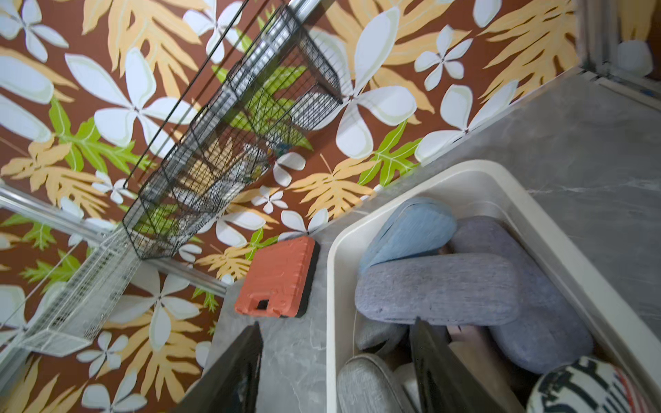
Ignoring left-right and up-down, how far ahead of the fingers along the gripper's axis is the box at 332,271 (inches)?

~7.1 in.

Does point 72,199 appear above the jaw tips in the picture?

Yes.

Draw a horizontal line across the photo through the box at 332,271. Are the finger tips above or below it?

Below.

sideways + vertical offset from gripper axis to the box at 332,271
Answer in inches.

0.1 in to the right, then 4.9 in down.

